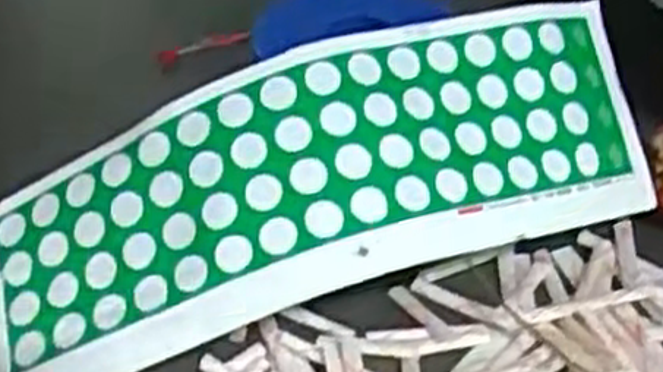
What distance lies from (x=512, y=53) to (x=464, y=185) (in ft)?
0.167

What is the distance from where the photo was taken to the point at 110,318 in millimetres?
310

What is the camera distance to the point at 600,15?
1.198ft

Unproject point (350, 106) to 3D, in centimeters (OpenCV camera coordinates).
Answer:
(0.5, -2.3, 31.6)

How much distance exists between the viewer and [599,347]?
0.314 meters

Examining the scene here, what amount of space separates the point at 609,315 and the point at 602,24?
0.329 ft

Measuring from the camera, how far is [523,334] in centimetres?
32.6

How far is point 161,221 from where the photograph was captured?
0.314m

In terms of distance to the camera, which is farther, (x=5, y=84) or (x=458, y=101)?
(x=5, y=84)

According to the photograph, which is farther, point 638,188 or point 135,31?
point 135,31

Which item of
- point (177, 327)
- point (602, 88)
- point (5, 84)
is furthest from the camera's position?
point (5, 84)

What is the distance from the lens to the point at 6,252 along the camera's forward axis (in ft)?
1.094

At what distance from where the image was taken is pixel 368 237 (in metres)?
0.303

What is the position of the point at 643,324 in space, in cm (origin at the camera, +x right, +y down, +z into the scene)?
(9.0, 4.0, 32.2)

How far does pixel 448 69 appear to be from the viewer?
334 mm

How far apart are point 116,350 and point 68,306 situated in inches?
0.89

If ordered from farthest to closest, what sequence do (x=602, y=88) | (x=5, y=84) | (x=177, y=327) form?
(x=5, y=84) → (x=602, y=88) → (x=177, y=327)

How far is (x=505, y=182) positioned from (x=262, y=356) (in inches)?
3.40

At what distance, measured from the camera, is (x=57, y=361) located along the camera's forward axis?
31.0 centimetres

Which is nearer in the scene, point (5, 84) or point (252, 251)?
point (252, 251)

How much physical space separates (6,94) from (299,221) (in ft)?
2.015

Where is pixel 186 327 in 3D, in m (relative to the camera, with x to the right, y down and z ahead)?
(-0.039, 0.038, 0.303)

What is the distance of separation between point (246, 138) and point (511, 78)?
85mm
